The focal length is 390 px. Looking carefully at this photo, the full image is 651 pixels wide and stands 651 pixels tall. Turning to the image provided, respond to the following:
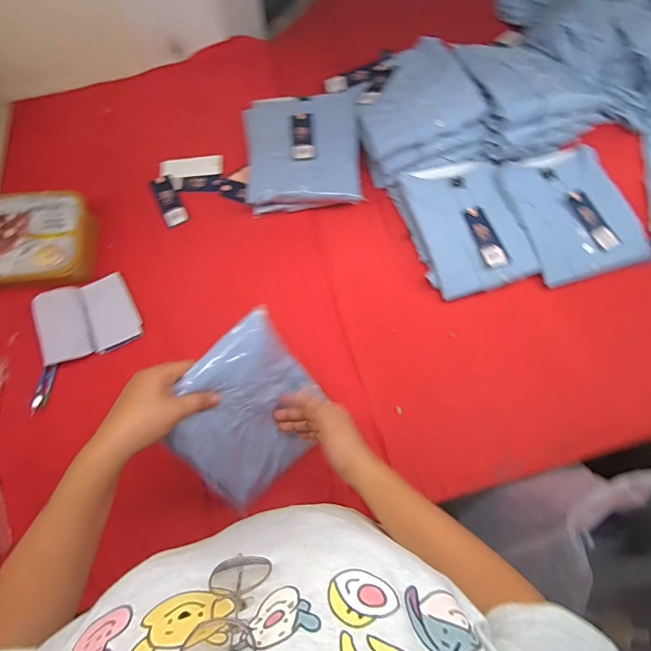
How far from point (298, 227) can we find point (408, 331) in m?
0.299

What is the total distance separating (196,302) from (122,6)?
0.695 m

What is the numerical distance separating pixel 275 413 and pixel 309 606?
1.122 ft

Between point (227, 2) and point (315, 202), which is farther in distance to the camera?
point (227, 2)

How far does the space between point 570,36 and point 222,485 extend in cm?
106.2

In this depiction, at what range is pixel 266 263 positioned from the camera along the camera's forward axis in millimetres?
764

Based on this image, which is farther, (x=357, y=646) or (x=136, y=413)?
(x=136, y=413)

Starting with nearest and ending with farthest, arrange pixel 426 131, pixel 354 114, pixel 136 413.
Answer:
pixel 136 413 → pixel 426 131 → pixel 354 114

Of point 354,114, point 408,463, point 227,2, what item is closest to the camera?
point 408,463

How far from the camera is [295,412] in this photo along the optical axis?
1.884 feet

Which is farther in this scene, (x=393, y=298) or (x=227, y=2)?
(x=227, y=2)

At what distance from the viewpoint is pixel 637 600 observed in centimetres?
79.8

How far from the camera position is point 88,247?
734 millimetres

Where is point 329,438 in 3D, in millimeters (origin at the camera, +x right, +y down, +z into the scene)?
(5, 142, 489)

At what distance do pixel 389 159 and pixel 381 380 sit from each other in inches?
16.22

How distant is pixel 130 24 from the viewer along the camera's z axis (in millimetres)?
871

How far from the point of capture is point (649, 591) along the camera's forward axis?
0.787 m

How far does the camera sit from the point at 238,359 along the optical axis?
516 millimetres

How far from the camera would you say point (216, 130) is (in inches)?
37.13

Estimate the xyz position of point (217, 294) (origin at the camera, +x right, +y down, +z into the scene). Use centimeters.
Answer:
(-20.5, -5.9, 74.0)

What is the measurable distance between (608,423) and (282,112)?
0.829 meters

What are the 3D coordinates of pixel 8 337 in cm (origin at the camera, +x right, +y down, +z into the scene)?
(-57.7, 2.2, 70.8)

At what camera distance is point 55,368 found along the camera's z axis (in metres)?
0.686
